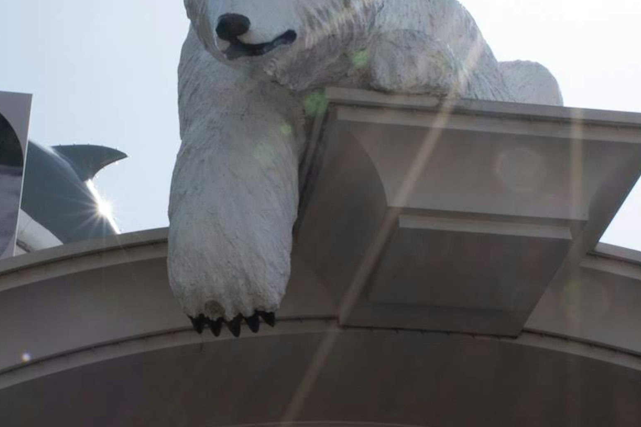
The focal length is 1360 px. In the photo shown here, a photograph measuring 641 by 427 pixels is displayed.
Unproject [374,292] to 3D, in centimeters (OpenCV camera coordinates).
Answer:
(20, 29, 510)

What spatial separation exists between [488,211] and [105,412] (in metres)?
1.80

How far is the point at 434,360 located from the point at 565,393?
0.58 meters

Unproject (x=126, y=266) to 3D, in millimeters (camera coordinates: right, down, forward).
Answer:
(-745, 204, 5201)

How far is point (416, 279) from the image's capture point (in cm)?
504

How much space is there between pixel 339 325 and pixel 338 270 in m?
0.26

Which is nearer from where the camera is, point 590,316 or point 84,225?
point 590,316

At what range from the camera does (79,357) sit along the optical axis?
5.14m

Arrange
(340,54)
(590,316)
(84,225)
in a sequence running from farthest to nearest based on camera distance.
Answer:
1. (84,225)
2. (590,316)
3. (340,54)

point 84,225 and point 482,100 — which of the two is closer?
point 482,100

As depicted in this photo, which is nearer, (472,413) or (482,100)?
(482,100)

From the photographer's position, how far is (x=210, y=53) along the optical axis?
4.68 m

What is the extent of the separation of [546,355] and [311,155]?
54.6 inches

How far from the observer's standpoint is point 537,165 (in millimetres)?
4840

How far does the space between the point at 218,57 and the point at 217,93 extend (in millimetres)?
622

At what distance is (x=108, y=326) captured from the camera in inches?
203

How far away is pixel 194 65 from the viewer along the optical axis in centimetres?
516

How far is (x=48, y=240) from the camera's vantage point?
46.0 feet

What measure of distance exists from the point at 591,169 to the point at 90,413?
2182 mm

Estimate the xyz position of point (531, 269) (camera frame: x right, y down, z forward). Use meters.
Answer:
(0.76, 0.20, 5.00)

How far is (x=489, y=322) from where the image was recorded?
5286 mm

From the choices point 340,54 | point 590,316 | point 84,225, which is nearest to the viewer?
point 340,54

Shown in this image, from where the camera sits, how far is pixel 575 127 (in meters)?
4.82
